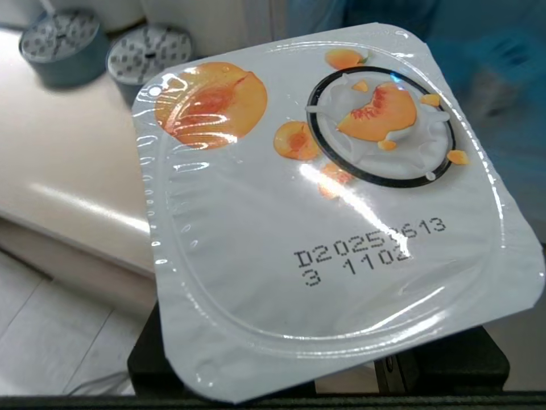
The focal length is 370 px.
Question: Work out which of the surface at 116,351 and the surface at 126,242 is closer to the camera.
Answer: the surface at 126,242

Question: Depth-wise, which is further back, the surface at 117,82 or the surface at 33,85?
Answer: The surface at 33,85 is deeper.

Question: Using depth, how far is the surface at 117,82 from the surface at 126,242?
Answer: That's roughly 9.2 inches.

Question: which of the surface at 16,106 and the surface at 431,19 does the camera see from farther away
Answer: The surface at 16,106, by depth.

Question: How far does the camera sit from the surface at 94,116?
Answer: 20.9 inches, roughly.

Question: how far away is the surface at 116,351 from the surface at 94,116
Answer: The distance is about 38.6 inches.

